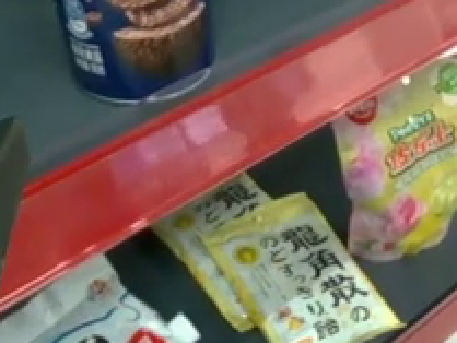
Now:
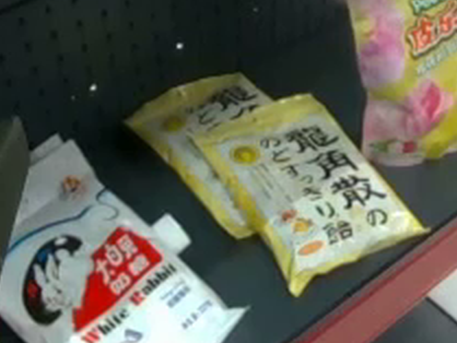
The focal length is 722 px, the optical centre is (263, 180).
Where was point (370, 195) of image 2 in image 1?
[354, 293]
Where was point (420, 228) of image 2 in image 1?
[398, 322]
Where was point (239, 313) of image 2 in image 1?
out of view
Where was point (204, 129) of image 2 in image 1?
[211, 228]
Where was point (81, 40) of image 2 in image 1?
hidden
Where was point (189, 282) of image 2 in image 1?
out of view
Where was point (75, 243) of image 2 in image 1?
out of view
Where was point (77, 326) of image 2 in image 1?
out of view
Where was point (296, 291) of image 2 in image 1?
out of view
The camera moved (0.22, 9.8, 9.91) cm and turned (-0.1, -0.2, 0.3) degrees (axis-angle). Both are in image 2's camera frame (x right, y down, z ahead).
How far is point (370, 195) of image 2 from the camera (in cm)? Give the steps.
In image 1: (354, 293)
Lens distortion: small
Without the rotation = (354, 293) rotated by (0.1, 0.2, -0.3) degrees = (357, 291)
Shift in y = 291 - 195 = 96 px
Pixels from centre = 291 - 180 = 111 px
Depth = (focal length · move down - pixels from centre · move ahead) / shift = (722 · 9.8 - 111 · 9.91) / 96 = (7075.6 - 1100.01) / 96 = 5975.59 / 96 = 62.2 cm
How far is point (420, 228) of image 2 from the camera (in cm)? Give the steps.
In image 1: (398, 322)
Lens distortion: small
Without the rotation = (398, 322) rotated by (0.1, 0.2, -0.3) degrees = (401, 320)
Shift in y = 320 - 228 = 92 px
Pixels from centre = 320 - 180 = 140 px
Depth = (focal length · move down - pixels from centre · move ahead) / shift = (722 · 9.8 - 140 · 9.91) / 92 = (7075.6 - 1387.4) / 92 = 5688.2 / 92 = 61.8 cm
